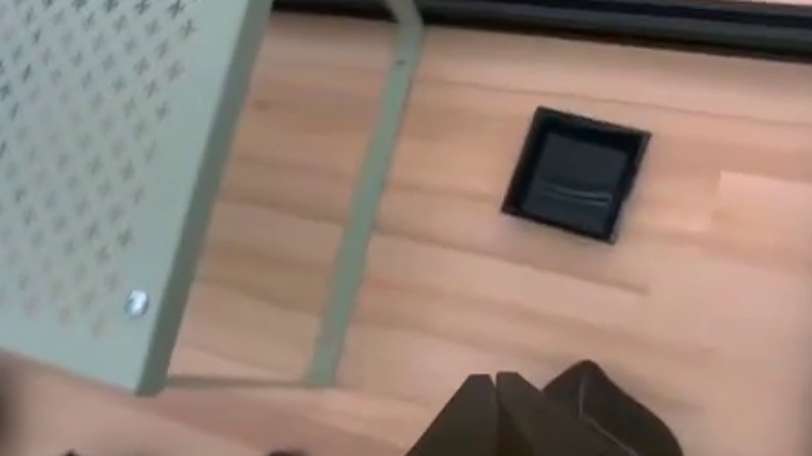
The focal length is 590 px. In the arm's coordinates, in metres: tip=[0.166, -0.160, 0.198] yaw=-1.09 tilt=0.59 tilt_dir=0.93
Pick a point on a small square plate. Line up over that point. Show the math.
Small square plate: at (575, 174)
Going straight down, the gripper lands at: (573, 395)
Error right in the picture ≈ 0.005 m
Error up in the picture ≈ 0.118 m
Picture right, in the arm's axes = (cos(yaw), sin(yaw)) = (cos(-1.09), sin(-1.09)) = (0.462, -0.887)
Picture up, in the arm's axes = (-sin(yaw), cos(yaw)) = (0.887, 0.462)
Move = error right × picture right + error up × picture up = 0.005 × (0.462, -0.887) + 0.118 × (0.887, 0.462) = (0.107, 0.050) m
Goal = tip + move = (0.166, -0.160) + (0.107, 0.050) = (0.273, -0.110) m
Length of the move = √(0.107² + 0.050²) = 0.118 m
Already lined up (within 0.02 m)? 0.118 ≥ 0.02, so no
